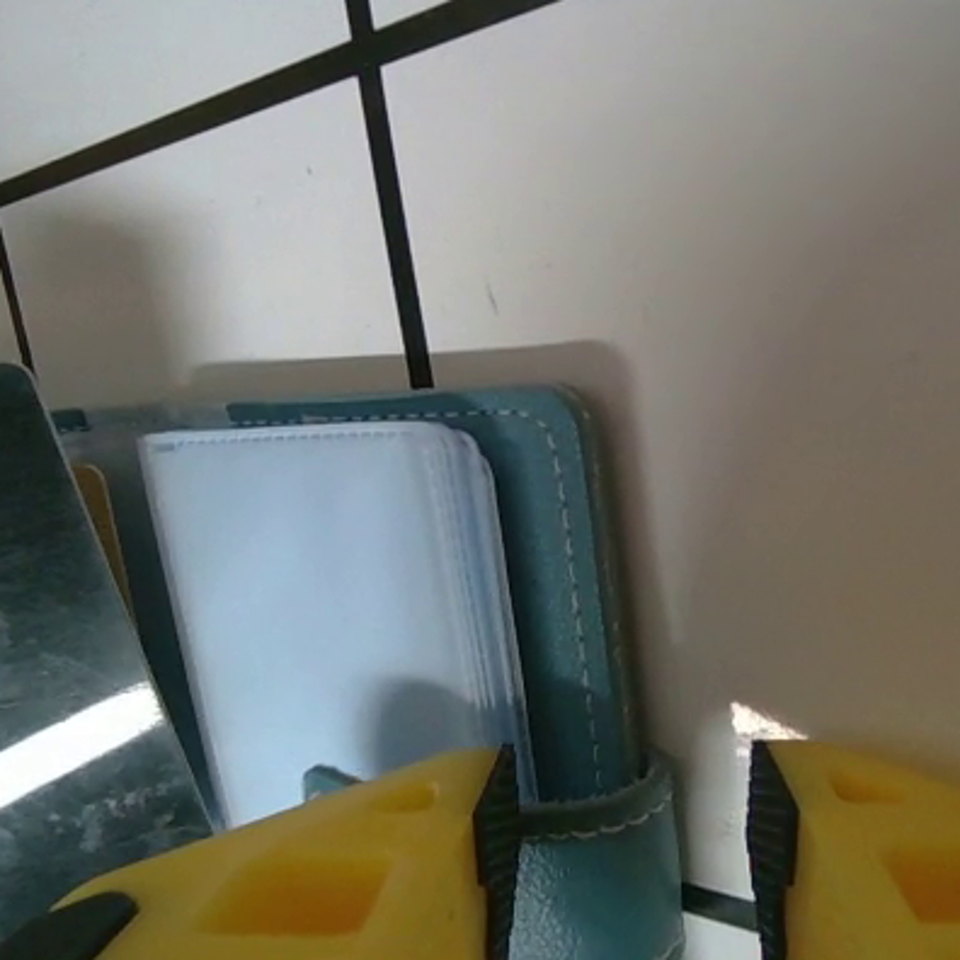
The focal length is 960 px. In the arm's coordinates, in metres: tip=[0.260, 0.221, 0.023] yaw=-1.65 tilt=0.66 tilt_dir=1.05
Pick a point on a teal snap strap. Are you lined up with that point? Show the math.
Teal snap strap: pixel (595, 900)
Where the gripper would land if lowered vertically: (702, 738)
Error right in the picture ≈ -0.005 m
Error up in the picture ≈ -0.013 m
Picture right, in the arm's axes = (cos(yaw), sin(yaw)) = (cos(-1.65), sin(-1.65)) = (-0.079, -0.997)
Picture up, in the arm's axes = (-sin(yaw), cos(yaw)) = (0.997, -0.079)
Move = error right × picture right + error up × picture up = -0.005 × (-0.079, -0.997) + (-0.013) × (0.997, -0.079) = (-0.013, 0.006) m
New position = tip + move = (0.260, 0.221) + (-0.013, 0.006) = (0.247, 0.227) m
Length of the move = √((-0.013)² + 0.006²) = 0.014 m
Lined up (within 0.02 m)? 0.014 < 0.02, so yes
